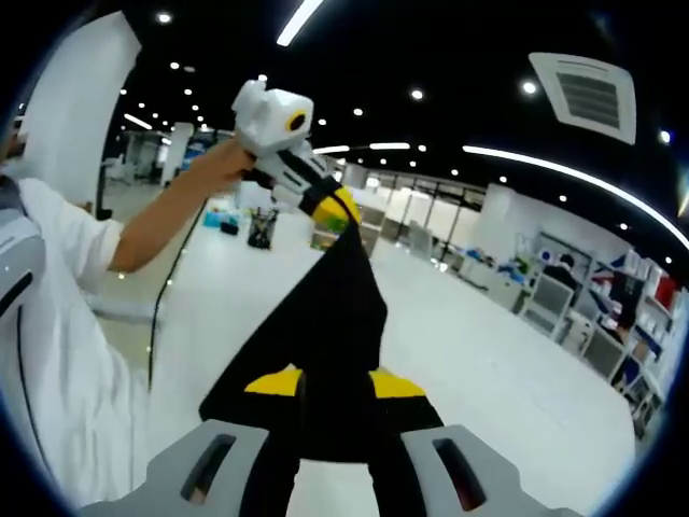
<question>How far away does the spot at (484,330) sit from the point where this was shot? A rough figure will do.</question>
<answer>It's roughly 22 inches from the lens.</answer>
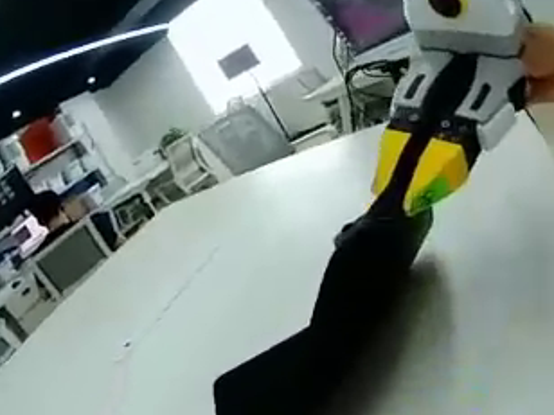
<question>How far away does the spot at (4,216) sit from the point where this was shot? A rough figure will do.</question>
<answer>It's roughly 96 inches from the lens.</answer>
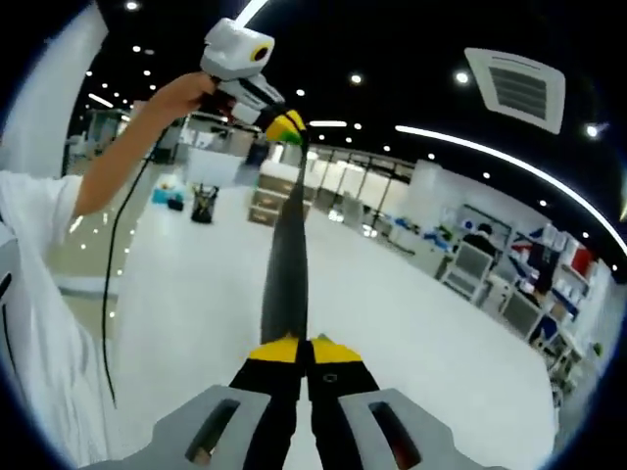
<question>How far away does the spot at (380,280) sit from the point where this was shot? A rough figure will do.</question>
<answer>It's roughly 27 inches from the lens.</answer>
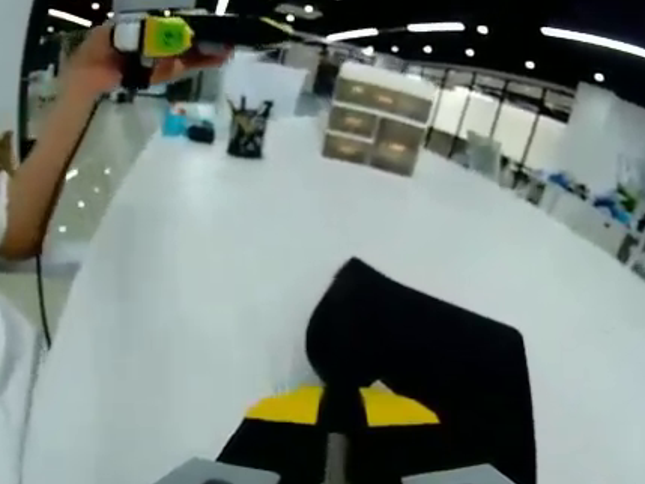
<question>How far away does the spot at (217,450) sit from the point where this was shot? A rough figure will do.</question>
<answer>It's roughly 6 inches from the lens.</answer>
